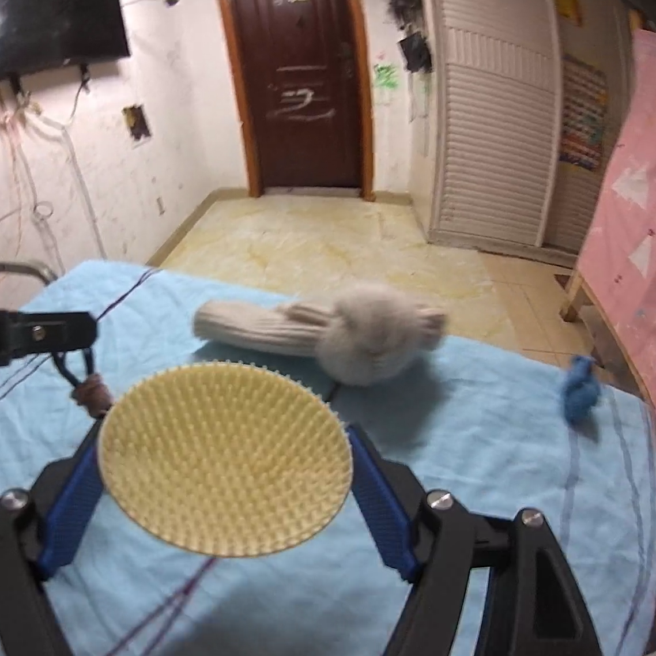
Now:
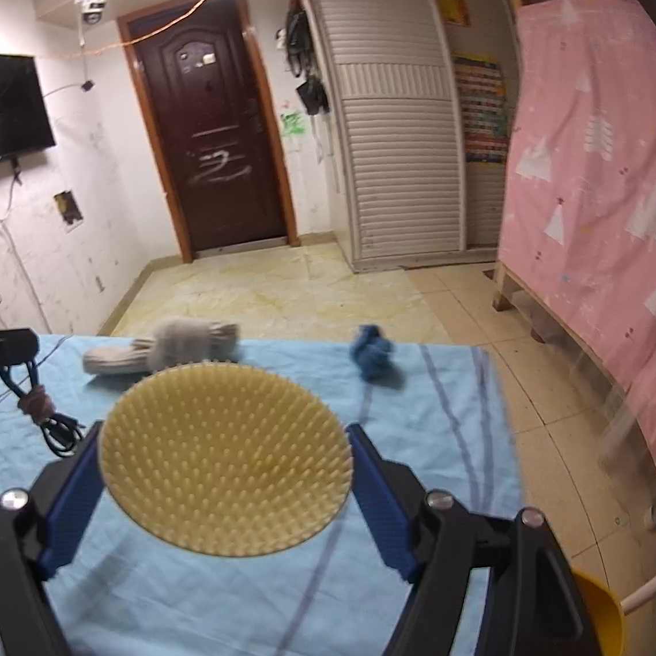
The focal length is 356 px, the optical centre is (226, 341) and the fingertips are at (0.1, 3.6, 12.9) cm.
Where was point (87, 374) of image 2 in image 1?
[197, 338]
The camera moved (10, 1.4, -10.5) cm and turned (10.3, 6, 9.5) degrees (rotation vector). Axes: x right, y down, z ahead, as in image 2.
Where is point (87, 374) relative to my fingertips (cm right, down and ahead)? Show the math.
Same point in image 1: (197, 338)
Lens distortion: too large to triangulate
Depth ≈ 35.4 cm
Right of the camera ≈ -14.6 cm
Down from the camera ≈ 3.5 cm
Offset = (right, down, depth) - fingertips = (-14.6, 3.5, 35.4) - (0.1, 3.6, 12.9) = (-14.7, -0.1, 22.5) cm
If I closed now, would that point be between the fingertips? no
